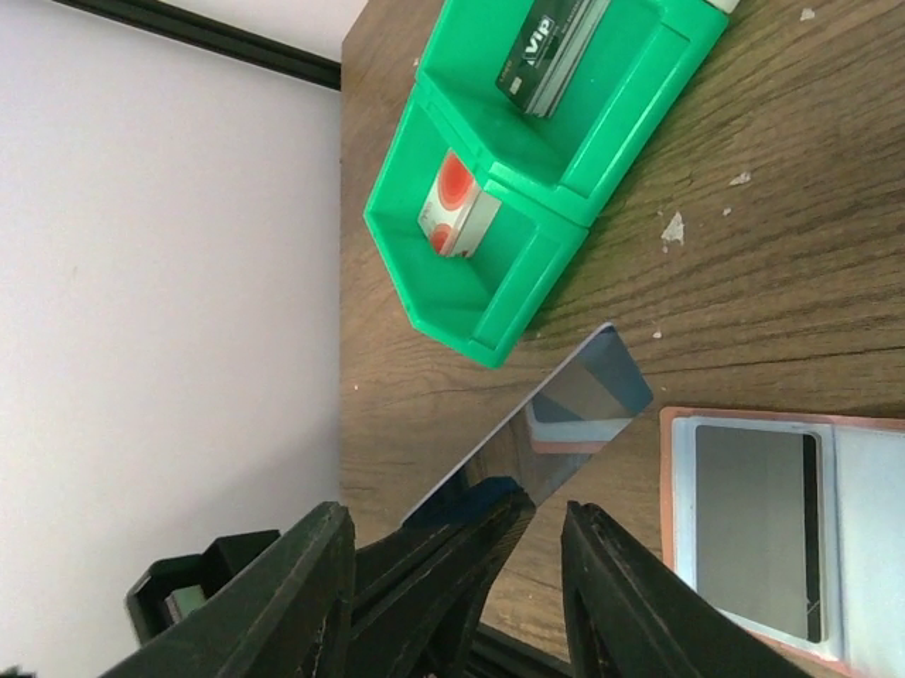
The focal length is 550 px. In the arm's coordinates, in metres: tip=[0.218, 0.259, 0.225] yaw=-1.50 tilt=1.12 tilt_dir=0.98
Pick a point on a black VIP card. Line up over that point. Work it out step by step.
Black VIP card: pixel (526, 78)
Where the gripper would land: right of the image
Offset right in the image ≈ -0.197 m
Offset up in the image ≈ 0.261 m
Image right, in the arm's axes = (cos(yaw), sin(yaw)) = (cos(-1.50), sin(-1.50)) = (0.071, -0.997)
Image up, in the arm's axes = (-sin(yaw), cos(yaw)) = (0.997, 0.071)
Move = offset right × image right + offset up × image up = -0.197 × (0.071, -0.997) + 0.261 × (0.997, 0.071) = (0.246, 0.215) m
Goal = tip + move = (0.218, 0.259) + (0.246, 0.215) = (0.464, 0.474) m
Length of the move = √(0.246² + 0.215²) = 0.327 m
Lined up to begin with (within 0.02 m)? 0.327 ≥ 0.02, so no
